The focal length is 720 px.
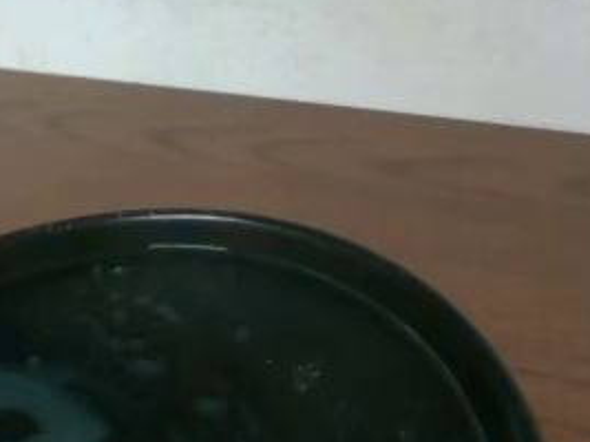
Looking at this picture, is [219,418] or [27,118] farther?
[27,118]

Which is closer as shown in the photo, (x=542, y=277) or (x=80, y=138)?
(x=542, y=277)

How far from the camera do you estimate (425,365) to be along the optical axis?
1.142ft

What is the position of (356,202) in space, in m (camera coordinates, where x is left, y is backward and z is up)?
(-0.043, -0.501, 0.014)

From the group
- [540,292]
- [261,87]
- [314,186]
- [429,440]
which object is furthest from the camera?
[261,87]

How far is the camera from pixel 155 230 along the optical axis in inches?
17.41

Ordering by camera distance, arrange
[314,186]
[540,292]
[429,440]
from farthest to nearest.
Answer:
[314,186] > [540,292] > [429,440]

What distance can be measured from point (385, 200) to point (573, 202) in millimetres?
128

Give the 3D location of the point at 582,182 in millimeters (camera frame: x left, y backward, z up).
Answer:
(-206, -514, 28)

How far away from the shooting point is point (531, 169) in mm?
532

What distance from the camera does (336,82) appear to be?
2.097ft

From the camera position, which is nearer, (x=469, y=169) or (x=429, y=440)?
(x=429, y=440)

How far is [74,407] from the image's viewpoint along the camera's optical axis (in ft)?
1.092

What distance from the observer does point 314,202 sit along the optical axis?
502 millimetres

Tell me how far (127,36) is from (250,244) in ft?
1.158

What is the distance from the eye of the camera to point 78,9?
69.4 cm

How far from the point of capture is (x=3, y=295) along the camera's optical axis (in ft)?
1.331

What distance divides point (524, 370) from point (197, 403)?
0.159 m

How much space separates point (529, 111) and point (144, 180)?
318mm

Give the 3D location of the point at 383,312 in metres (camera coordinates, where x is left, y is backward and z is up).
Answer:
(-0.046, -0.378, -0.048)

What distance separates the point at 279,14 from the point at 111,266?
0.997ft

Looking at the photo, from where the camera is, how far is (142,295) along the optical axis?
0.402 metres

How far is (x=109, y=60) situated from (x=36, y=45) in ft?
0.286
